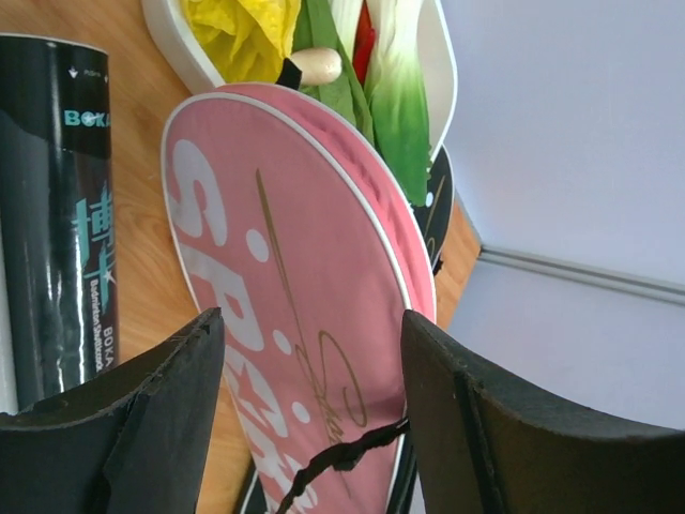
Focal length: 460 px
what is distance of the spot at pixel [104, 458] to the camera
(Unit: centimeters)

6.0

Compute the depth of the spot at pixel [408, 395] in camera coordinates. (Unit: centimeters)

13.3

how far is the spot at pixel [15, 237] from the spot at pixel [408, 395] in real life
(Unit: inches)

9.8

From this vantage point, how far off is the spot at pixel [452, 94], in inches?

22.2

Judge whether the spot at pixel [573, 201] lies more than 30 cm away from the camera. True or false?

true

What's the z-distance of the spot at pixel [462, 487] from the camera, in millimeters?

86

